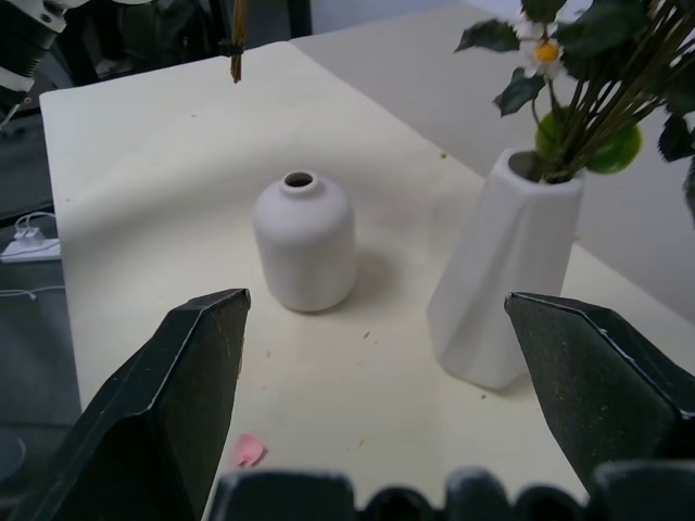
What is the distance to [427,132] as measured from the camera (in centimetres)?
50.4

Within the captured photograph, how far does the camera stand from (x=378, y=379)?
278mm

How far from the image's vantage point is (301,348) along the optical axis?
0.966 ft

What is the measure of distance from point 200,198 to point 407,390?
0.273 m

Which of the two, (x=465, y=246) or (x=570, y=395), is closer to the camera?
(x=570, y=395)

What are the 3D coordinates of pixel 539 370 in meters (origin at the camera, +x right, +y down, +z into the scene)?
(0.041, 0.023, 0.089)

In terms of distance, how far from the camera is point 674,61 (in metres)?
0.147

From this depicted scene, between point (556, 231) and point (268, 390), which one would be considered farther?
point (268, 390)

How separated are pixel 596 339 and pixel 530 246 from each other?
0.140 meters

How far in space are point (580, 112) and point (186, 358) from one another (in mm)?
179

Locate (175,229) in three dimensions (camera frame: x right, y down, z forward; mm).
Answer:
(-149, -28, 385)

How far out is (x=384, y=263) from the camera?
352 mm

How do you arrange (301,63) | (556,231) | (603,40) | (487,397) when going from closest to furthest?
1. (603,40)
2. (556,231)
3. (487,397)
4. (301,63)

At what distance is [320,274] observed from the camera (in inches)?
11.30

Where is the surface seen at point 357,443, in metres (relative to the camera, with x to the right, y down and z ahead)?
(0.010, 0.106, 0.249)

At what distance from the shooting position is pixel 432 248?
365 millimetres

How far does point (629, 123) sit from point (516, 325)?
11.8cm

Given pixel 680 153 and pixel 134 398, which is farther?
pixel 680 153

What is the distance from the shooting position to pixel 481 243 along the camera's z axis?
0.706 feet

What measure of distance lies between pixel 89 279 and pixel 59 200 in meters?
0.134

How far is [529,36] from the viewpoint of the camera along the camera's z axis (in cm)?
16.2

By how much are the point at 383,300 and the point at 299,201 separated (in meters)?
0.106

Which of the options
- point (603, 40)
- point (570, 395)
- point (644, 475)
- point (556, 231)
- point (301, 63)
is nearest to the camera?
point (644, 475)
